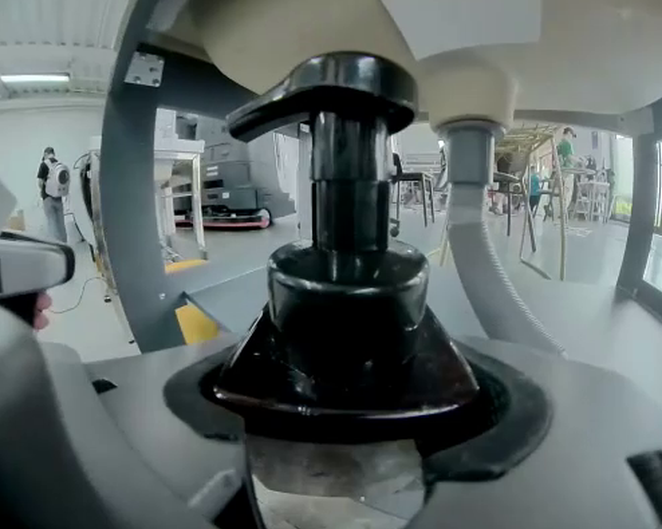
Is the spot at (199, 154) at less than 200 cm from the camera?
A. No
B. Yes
B
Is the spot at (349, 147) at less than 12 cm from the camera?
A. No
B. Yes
B
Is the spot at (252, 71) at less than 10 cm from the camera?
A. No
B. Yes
A
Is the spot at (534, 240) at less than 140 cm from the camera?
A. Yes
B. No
A
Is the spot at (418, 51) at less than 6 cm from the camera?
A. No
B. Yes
A
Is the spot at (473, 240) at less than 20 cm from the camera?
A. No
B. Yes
B
